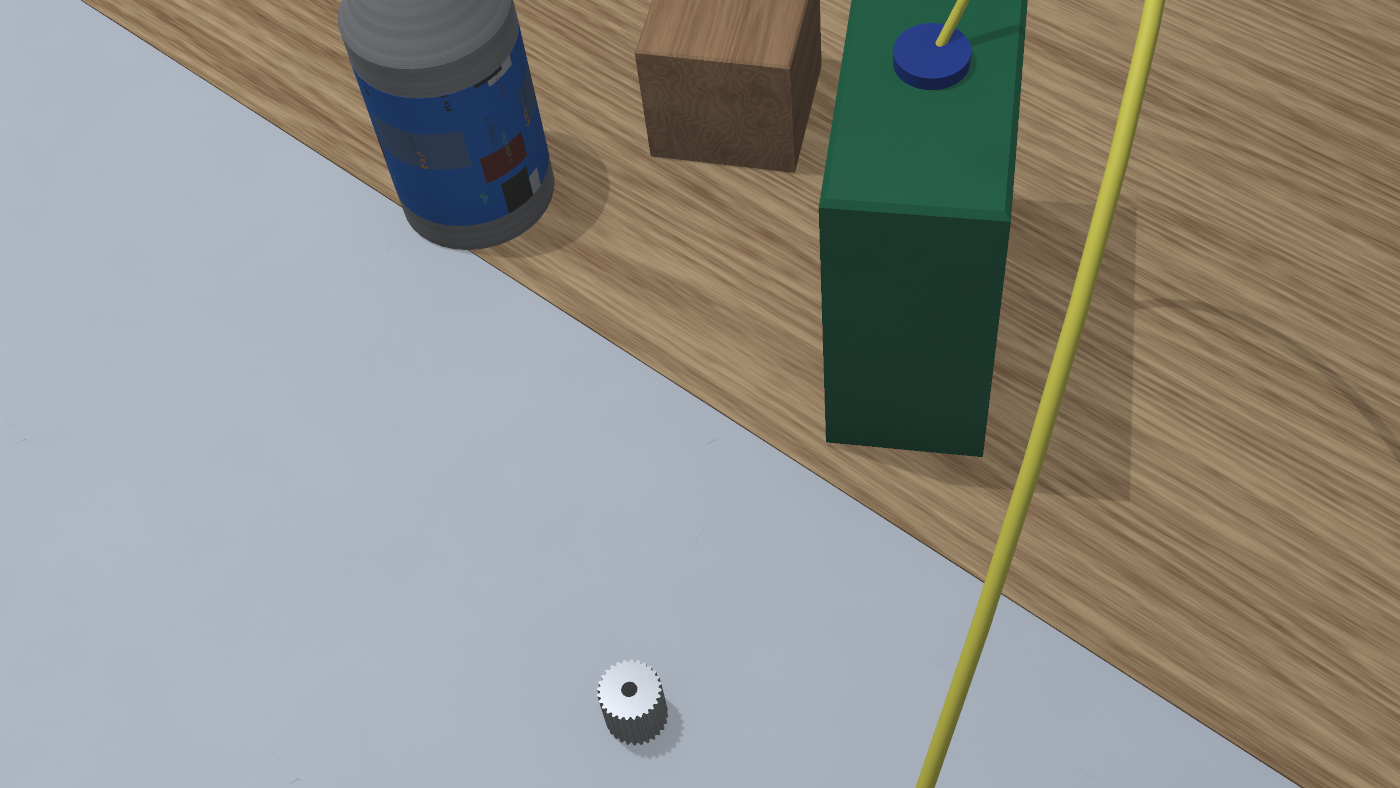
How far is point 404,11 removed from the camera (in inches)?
22.12

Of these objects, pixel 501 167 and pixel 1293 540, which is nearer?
pixel 1293 540

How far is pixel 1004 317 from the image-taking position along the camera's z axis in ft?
2.01

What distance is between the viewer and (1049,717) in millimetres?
527

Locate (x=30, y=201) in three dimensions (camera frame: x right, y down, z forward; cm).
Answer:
(-27.9, -8.0, 68.7)

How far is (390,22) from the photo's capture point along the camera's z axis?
1.852ft

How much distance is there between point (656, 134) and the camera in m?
0.66

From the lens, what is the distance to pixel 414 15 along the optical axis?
0.56m

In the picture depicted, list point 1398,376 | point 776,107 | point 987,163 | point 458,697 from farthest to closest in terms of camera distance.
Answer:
point 776,107, point 1398,376, point 458,697, point 987,163

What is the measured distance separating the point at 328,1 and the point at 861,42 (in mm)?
320

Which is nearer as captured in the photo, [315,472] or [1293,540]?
[1293,540]

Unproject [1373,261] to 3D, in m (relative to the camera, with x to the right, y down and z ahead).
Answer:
(0.251, -0.049, 0.614)

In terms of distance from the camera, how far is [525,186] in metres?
0.64

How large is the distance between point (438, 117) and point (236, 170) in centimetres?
14.0

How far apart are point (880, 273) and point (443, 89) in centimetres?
17.9

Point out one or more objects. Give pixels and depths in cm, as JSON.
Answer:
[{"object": "block", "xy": [729, 79], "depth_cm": 62.4}]

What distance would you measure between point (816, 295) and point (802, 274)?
1.2 centimetres

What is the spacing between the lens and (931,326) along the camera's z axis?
1.705 feet
